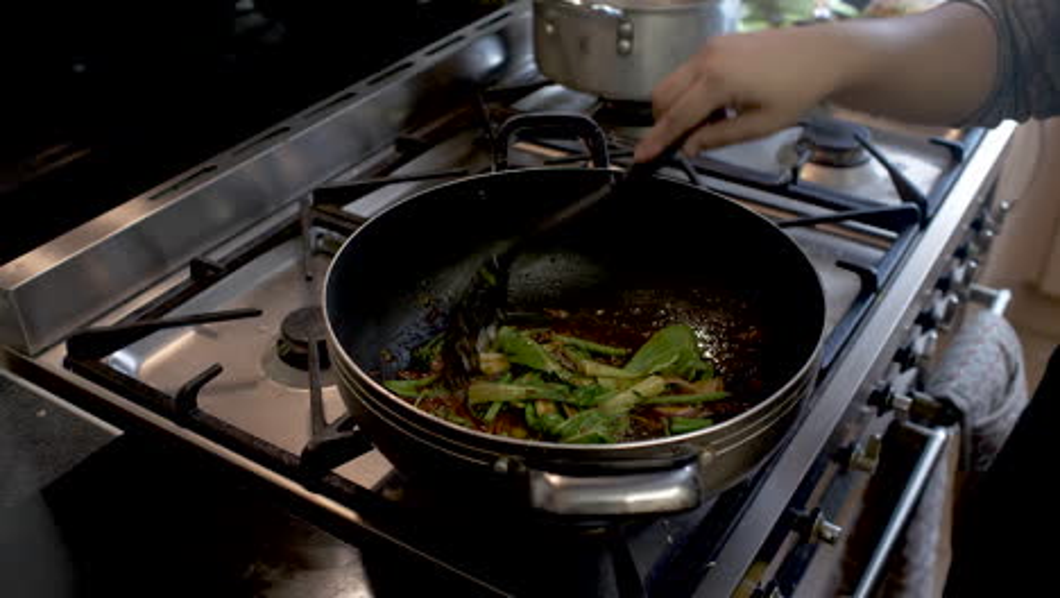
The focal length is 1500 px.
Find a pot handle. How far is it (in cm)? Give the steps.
Pixel: (617, 492)
Edge pixels: (531, 494), (701, 488)
Size in the image = √((701 - 531)² + (494 - 488)²) = 170 px
True size ≈ 8.7 cm
Distance = focal length · true size / size in the image = 1500 · 8.7 / 170 = 76.8 cm
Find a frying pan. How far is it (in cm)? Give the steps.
Pixel: (614, 297)
Edge pixels: (325, 311), (818, 343)
Size in the image = √((818 - 325)² + (343 - 311)²) = 494 px
True size ≈ 34.0 cm
Distance = focal length · true size / size in the image = 1500 · 34.0 / 494 = 103.2 cm
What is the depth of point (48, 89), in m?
1.06
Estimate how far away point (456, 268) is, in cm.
108.2
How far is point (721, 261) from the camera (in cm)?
105.7
